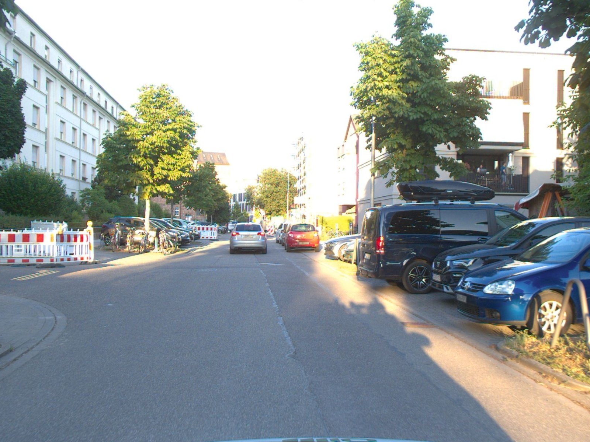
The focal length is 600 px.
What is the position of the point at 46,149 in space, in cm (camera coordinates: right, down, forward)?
(-2073, -567, 4973)

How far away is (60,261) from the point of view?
19.0 metres

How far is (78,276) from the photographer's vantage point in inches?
652

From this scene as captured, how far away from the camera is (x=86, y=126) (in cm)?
6222

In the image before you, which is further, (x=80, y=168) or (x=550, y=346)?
(x=80, y=168)

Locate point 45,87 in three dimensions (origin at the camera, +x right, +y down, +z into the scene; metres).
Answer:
(-20.61, -10.55, 49.26)

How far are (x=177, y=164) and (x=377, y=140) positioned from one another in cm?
1129

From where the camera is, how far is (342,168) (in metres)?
71.7

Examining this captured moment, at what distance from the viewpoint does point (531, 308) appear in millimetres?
8003

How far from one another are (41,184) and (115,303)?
2805 centimetres

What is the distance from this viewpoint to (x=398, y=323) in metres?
9.59

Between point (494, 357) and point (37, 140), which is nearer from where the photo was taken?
point (494, 357)

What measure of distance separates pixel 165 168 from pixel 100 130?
4591 cm

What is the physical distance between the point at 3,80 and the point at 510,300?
25.4 metres

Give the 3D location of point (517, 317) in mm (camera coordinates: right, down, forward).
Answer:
(3012, 1245, 8030)

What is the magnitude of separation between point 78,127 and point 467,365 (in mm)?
58328

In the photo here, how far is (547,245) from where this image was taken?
9470 millimetres

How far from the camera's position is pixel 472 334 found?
28.4 ft

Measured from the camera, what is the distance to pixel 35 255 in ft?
66.9

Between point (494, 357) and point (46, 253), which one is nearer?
point (494, 357)

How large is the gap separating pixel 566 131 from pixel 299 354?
598 inches

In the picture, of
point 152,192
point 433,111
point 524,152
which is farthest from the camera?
point 524,152

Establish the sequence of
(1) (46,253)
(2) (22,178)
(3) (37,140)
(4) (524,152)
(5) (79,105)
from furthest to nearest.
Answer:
1. (5) (79,105)
2. (3) (37,140)
3. (4) (524,152)
4. (2) (22,178)
5. (1) (46,253)
